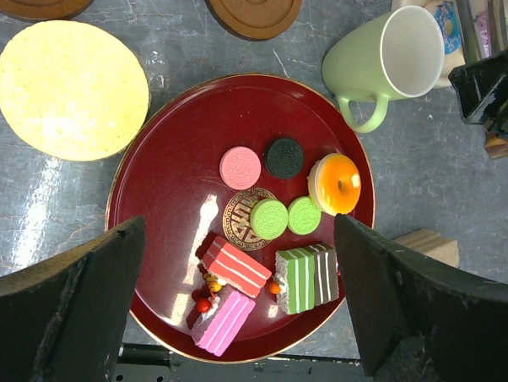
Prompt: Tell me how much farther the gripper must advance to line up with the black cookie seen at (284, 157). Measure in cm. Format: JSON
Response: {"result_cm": 16.8}

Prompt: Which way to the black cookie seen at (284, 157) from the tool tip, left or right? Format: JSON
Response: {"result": "right"}

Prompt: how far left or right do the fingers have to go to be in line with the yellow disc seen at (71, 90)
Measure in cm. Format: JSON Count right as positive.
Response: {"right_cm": -12.8}

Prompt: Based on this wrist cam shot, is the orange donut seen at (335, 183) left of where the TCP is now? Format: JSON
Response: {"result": false}

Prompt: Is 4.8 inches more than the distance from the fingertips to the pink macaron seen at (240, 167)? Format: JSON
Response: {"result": false}

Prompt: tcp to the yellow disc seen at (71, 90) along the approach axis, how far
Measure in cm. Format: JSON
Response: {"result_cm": 13.3}

